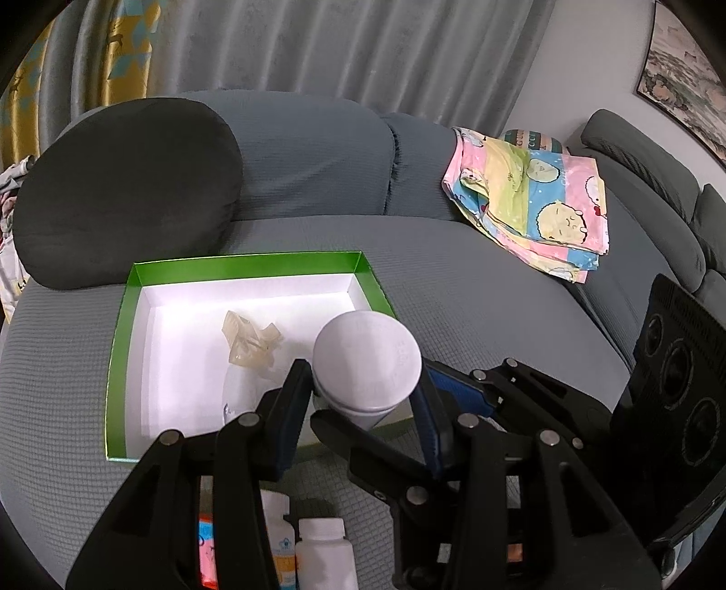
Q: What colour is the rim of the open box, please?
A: Green
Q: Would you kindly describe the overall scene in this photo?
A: A black robotic gripper holds a white, round-topped object above an open box on a grey sofa. Some bottles stand in front of the box, and a dark oval cushion and a colourful folded cloth are also on the sofa. Grey and patterned curtains hang behind it, and part of a framed picture is visible on the wall.
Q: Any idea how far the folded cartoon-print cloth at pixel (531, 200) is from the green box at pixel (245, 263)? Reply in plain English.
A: Around 0.791 m, point to point.
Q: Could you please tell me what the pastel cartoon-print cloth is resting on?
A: The grey sofa
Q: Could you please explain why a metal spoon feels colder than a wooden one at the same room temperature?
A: Metal conducts heat away from your hand faster than wood does.
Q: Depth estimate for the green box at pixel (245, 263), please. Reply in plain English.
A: Around 0.273 m.
